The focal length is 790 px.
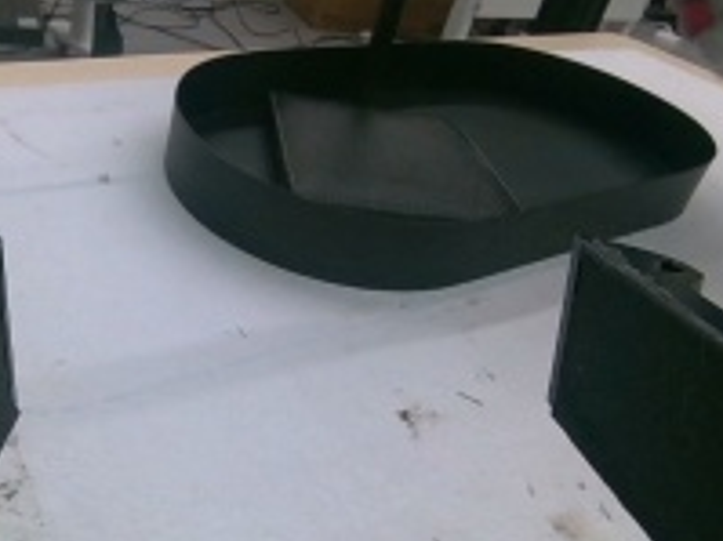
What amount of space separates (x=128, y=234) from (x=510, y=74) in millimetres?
294

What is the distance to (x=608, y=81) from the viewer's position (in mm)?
489

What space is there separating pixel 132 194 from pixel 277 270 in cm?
6.9

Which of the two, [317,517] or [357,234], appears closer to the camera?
[317,517]

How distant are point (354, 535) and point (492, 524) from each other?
0.131 feet

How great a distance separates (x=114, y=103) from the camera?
36.8 cm

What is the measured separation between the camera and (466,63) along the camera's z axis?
482 millimetres

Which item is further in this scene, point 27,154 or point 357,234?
point 27,154

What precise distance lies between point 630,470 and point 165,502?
0.126 metres

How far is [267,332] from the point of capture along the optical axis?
0.258m

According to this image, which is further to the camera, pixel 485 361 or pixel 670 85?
pixel 670 85

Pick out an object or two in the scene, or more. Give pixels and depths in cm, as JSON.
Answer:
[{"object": "stained white mat", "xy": [208, 459], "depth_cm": 20.7}, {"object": "black oval tray", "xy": [434, 234], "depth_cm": 28.8}]

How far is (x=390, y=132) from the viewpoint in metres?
0.385

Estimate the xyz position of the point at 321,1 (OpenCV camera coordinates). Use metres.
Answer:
(-0.143, -0.892, 2.645)

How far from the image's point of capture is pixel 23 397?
20.4 centimetres

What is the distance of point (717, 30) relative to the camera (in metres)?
0.373

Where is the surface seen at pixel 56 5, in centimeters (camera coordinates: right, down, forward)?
(-86.0, -75.2, 211.8)

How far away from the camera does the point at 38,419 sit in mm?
200
